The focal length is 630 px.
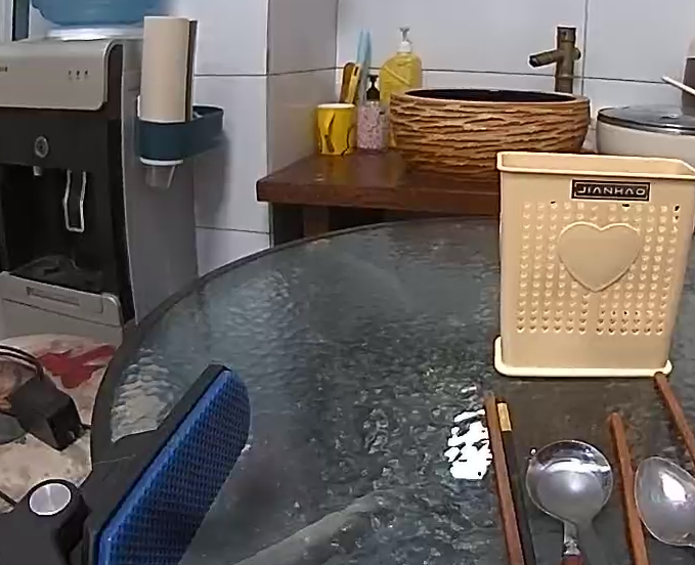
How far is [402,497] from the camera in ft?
1.090

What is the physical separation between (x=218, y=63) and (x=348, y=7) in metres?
0.447

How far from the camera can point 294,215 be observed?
1.192 metres

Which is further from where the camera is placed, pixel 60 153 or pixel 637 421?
pixel 60 153

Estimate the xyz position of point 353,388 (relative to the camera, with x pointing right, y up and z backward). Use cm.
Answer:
(0.3, -7.6, -44.7)

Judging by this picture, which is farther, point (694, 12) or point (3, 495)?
point (694, 12)

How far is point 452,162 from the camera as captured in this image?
105.7 cm

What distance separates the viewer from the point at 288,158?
1.243m

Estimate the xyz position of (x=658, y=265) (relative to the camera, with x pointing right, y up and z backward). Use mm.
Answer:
(212, 8, -394)

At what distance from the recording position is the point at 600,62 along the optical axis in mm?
1284

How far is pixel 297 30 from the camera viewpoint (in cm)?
120.0

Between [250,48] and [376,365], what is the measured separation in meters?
0.815

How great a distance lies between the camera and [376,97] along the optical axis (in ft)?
4.349

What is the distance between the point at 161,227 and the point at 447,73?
2.450ft

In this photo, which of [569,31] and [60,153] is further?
[569,31]

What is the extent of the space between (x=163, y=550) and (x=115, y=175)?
0.959m

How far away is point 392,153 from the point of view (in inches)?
53.44

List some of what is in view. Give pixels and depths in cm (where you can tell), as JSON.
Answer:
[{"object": "round glass table", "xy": [340, 367]}, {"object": "water dispenser", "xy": [74, 150]}, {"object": "all-metal spoon", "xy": [683, 509], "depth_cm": 26.7}, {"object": "basin", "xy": [488, 124], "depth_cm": 99.2}, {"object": "cream perforated utensil holder", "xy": [592, 265], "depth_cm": 40.4}, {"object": "white pot", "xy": [671, 135], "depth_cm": 89.2}]
